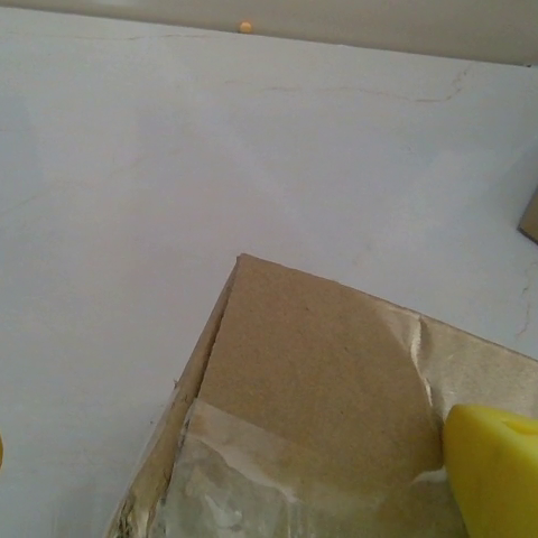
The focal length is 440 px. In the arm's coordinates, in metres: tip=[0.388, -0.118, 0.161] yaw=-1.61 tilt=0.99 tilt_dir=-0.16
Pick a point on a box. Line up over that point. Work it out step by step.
Box: pixel (318, 386)
Spot straight below the gripper: (218, 432)
Error right in the image ≈ 0.021 m
Error up in the image ≈ 0.009 m
Image right, in the arm's axes = (cos(yaw), sin(yaw)) = (cos(-1.61), sin(-1.61)) = (-0.039, -0.999)
Image up, in the arm's axes = (-sin(yaw), cos(yaw)) = (0.999, -0.039)
Move = error right * image right + error up * image up = 0.021 * (-0.039, -0.999) + 0.009 * (0.999, -0.039) = (0.008, -0.021) m
Target = tip + move = (0.388, -0.118) + (0.008, -0.021) = (0.396, -0.139) m
Distance to move = sqrt(0.008^2 + (-0.021)^2) = 0.022 m
Already lined up (within 0.02 m)? 0.022 >= 0.02, so no
